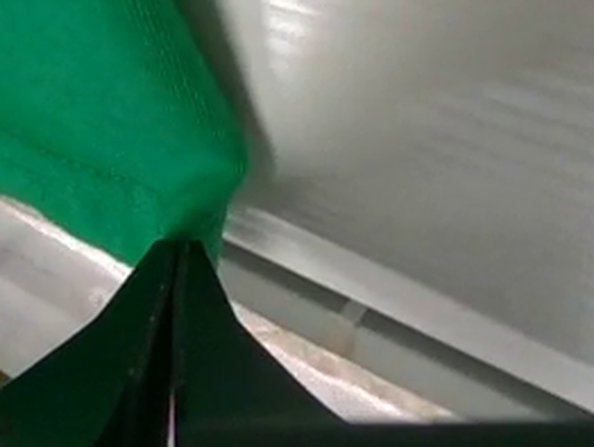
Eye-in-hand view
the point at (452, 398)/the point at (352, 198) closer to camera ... point at (352, 198)
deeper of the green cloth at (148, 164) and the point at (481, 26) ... green cloth at (148, 164)
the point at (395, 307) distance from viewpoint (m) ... 0.164
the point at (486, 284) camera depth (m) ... 0.136
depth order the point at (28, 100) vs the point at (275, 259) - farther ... point at (275, 259)
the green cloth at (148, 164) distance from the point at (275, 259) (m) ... 0.044
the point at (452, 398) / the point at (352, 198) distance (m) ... 0.067
